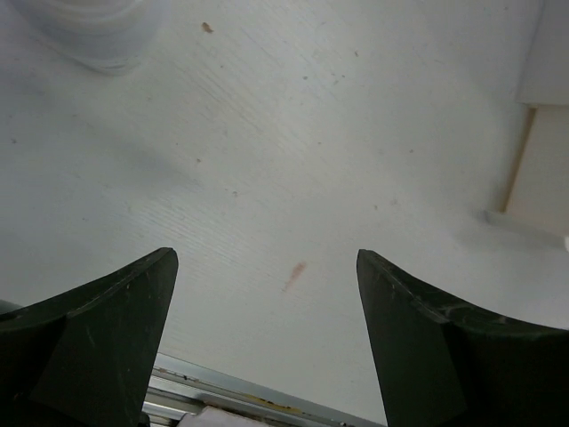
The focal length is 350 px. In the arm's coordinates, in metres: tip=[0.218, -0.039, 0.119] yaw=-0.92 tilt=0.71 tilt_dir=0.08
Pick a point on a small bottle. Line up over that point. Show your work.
Small bottle: pixel (108, 35)
Spot straight below the gripper: (207, 199)
Error right in the image ≈ -0.050 m
Error up in the image ≈ 0.100 m
Image right, in the arm's axes = (cos(yaw), sin(yaw)) = (cos(-0.92), sin(-0.92)) = (0.606, -0.796)
Image up, in the arm's axes = (-sin(yaw), cos(yaw)) = (0.796, 0.606)
Move = error right × image right + error up × image up = -0.050 × (0.606, -0.796) + 0.100 × (0.796, 0.606) = (0.049, 0.100) m
Target = tip + move = (0.218, -0.039) + (0.049, 0.100) = (0.267, 0.061) m
Distance to move = √(0.049² + 0.100²) = 0.111 m
Already lined up (within 0.02 m)? 0.111 ≥ 0.02, so no
